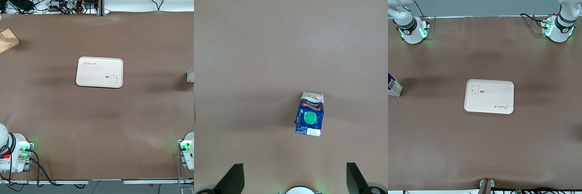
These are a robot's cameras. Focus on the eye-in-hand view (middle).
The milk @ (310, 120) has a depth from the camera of 46 cm.
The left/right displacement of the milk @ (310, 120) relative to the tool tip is 2 cm right.
